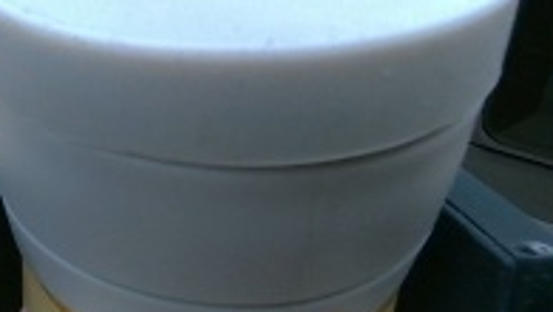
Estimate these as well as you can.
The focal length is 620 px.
(1) What's the depth to the surface at [364, 265]? Tell me briefly.
Solution: Roughly 7.0 cm.
(2) Next: depth of the surface at [531, 32] minus depth of the surface at [475, 242]. Tell me briefly.
Solution: Roughly 17.0 cm.
(3) Depth of the surface at [69, 24] from the viewer? Tell me briefly.
Solution: Somewhere near 5.1 cm.
(4) Find which of the surface at [165, 89] and the surface at [4, 208] lies farther from the camera. Tell me briefly.
Solution: The surface at [4, 208] is the more distant one.
(5) Please tell me the depth of the surface at [89, 265] as seen from the camera. Tell me briefly.
Solution: Maybe 6.4 cm.
(6) Any idea how far the surface at [89, 265] is from the surface at [69, 24]? Tell me briefly.
Solution: approx 2.6 cm
